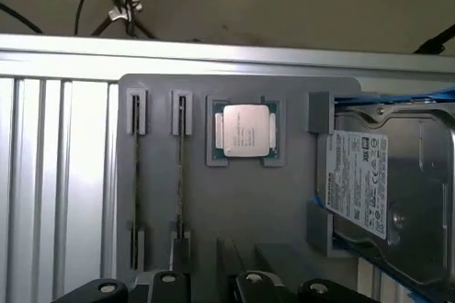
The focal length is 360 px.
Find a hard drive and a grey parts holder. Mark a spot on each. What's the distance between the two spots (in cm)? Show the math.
Hard drive: pixel (393, 178), depth ≈ 20.5 cm
Grey parts holder: pixel (249, 202), depth ≈ 30.6 cm
Offset in the image plane ≈ 7.2 cm
Depth offset = 30.6 − 20.5 = 10.1 cm
Total distance = √(offset in the image plane² + depth offset²) = √(7.2² + 10.1²) = 12.4 cm
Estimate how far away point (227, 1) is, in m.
1.18
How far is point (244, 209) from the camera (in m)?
0.30
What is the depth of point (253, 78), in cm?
30.6
